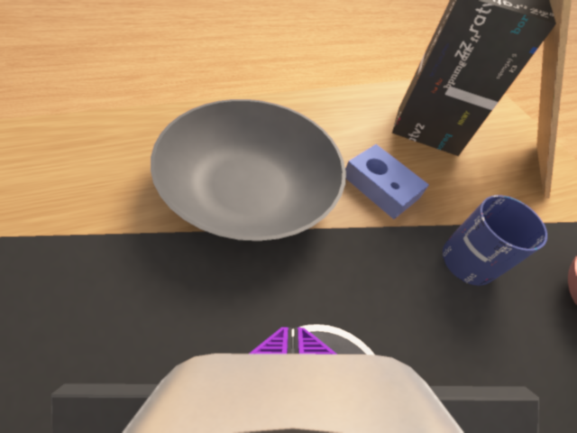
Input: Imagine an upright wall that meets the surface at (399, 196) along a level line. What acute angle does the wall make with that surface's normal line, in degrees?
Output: 1°
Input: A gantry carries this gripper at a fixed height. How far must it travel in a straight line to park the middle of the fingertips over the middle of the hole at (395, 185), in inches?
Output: 8.0 inches
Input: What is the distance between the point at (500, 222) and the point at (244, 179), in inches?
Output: 9.0 inches
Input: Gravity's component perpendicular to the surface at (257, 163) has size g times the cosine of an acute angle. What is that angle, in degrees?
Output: 0°
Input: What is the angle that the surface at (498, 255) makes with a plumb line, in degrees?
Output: 0°
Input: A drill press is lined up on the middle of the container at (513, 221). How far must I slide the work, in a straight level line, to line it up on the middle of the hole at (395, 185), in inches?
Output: 3.6 inches
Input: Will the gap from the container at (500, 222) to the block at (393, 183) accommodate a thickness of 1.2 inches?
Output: yep
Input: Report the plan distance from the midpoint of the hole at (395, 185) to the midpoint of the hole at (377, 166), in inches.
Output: 1.1 inches
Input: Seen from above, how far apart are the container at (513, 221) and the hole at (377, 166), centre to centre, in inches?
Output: 4.6 inches
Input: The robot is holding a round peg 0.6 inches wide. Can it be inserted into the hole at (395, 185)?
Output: nope
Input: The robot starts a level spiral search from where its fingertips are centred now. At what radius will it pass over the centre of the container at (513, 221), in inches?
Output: 8.2 inches
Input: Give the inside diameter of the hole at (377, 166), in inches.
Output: 0.9 inches
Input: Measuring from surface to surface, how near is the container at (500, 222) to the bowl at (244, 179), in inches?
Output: 4.0 inches
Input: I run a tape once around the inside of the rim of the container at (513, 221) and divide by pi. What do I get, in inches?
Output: 1.9 inches
